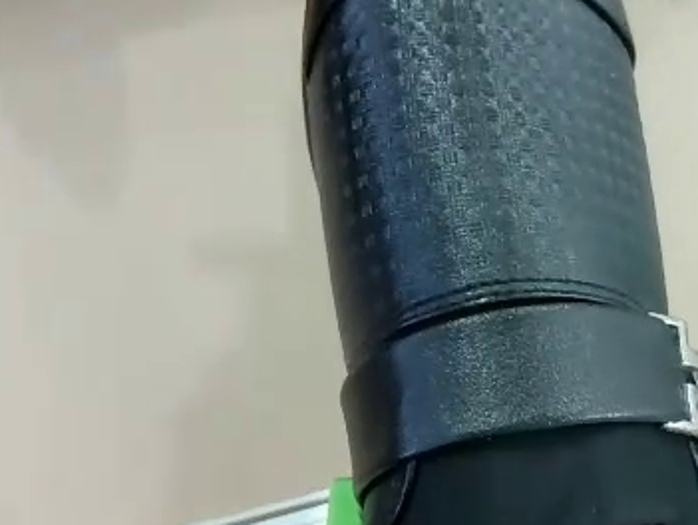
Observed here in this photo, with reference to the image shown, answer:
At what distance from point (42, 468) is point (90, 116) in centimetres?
20.4

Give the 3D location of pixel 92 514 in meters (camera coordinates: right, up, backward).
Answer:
(-0.151, -0.144, -0.385)

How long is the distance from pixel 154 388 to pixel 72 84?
18.2 centimetres

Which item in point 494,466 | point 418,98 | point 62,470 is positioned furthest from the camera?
point 62,470

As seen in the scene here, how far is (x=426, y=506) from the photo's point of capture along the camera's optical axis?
0.339ft

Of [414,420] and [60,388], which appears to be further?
[60,388]

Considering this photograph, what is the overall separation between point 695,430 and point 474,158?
6.0 centimetres

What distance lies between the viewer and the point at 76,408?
1.267ft

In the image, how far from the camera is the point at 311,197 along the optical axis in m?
0.409

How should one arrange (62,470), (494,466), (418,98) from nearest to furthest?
(494,466) < (418,98) < (62,470)

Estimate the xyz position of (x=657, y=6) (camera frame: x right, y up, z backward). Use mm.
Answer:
(210, 181, -449)

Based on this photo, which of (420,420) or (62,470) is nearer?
(420,420)

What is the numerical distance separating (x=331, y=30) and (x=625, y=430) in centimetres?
9.3

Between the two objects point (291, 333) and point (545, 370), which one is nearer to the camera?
point (545, 370)

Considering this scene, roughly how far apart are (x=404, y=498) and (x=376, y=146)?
6.1cm

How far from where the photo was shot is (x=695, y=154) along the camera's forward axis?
0.448 meters

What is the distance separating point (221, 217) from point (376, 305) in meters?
0.293

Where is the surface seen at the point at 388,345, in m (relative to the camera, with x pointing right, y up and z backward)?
(0.006, -0.013, -0.116)

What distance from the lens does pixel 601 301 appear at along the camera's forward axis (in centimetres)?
11.4

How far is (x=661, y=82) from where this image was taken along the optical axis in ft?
1.464

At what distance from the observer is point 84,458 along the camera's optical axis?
0.386 metres

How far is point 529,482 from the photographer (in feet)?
0.327

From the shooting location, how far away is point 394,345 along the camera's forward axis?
0.115 m
